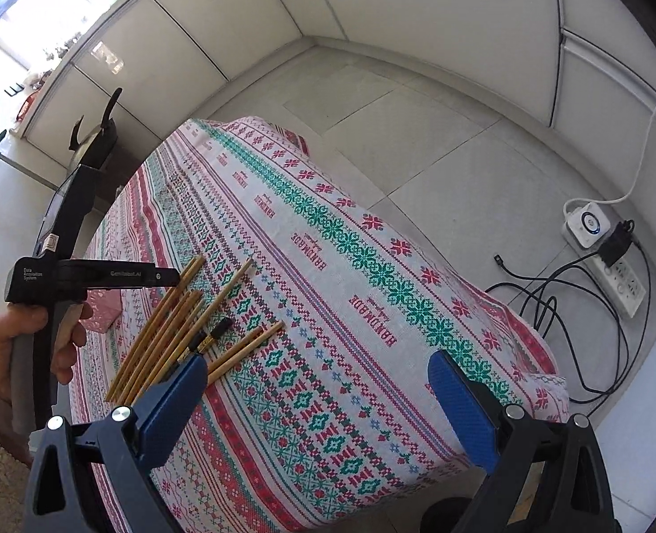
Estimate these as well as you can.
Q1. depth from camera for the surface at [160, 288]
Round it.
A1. 27 centimetres

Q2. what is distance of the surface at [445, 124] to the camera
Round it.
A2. 53 centimetres

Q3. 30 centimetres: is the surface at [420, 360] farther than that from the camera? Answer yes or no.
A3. no

